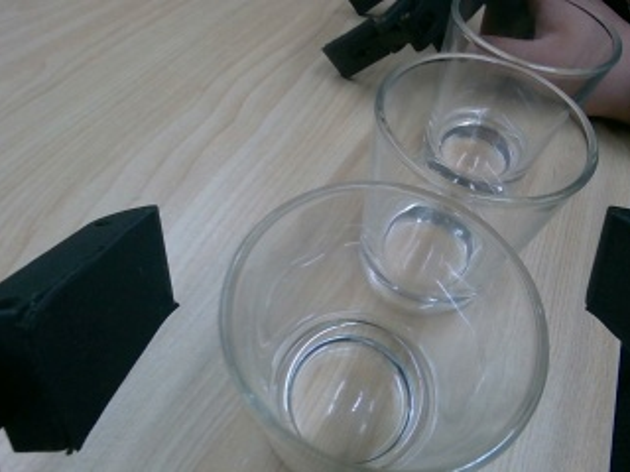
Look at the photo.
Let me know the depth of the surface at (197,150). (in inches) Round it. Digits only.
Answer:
9
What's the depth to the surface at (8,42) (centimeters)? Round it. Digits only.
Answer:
29
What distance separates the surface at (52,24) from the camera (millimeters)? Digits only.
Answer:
301
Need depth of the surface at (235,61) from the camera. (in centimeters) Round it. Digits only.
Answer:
29
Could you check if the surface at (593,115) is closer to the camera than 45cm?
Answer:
yes
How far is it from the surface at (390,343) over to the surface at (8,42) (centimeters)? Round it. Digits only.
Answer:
30
